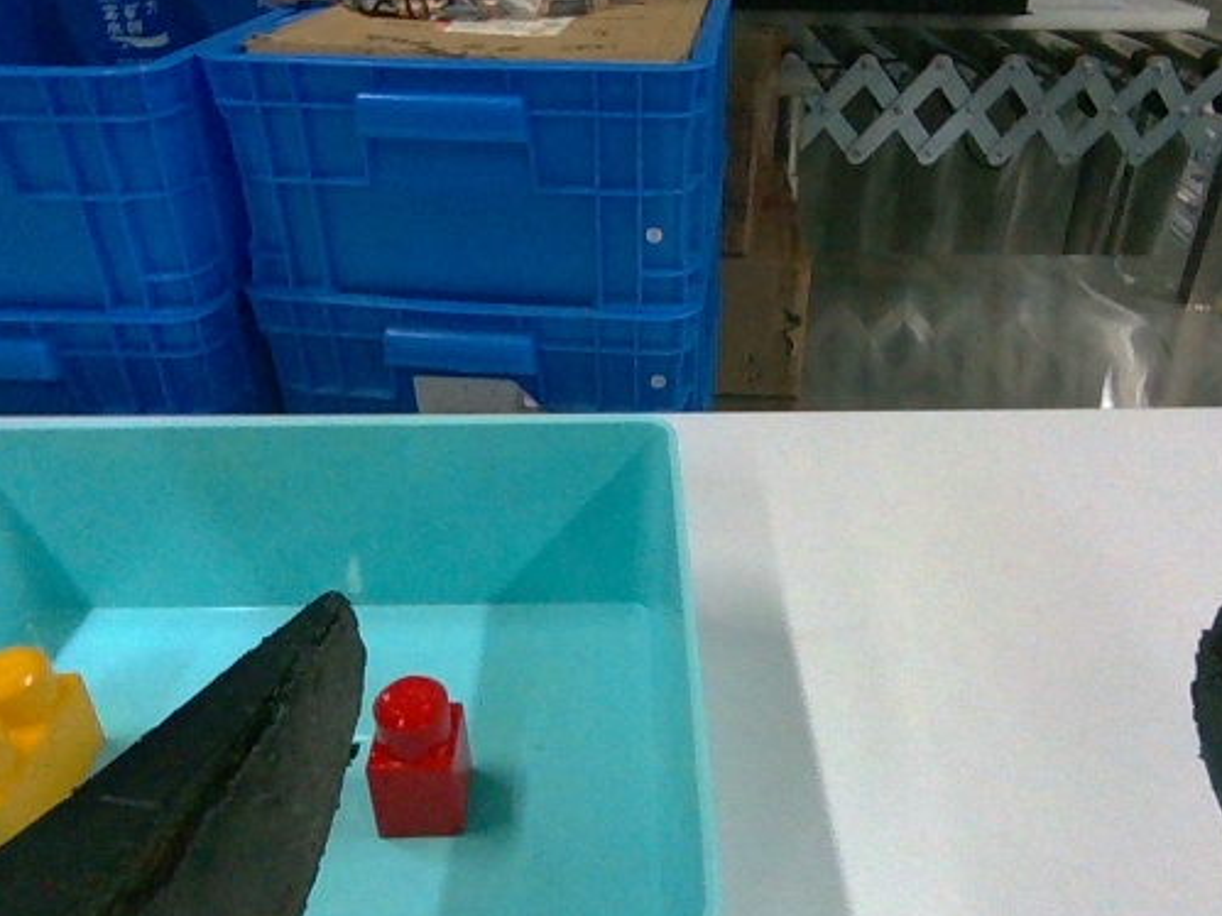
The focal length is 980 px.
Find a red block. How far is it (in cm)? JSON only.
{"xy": [419, 758], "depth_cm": 34.1}
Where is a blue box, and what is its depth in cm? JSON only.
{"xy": [508, 557], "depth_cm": 45.2}
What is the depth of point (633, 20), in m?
0.762
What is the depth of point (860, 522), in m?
0.531
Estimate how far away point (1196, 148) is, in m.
1.527
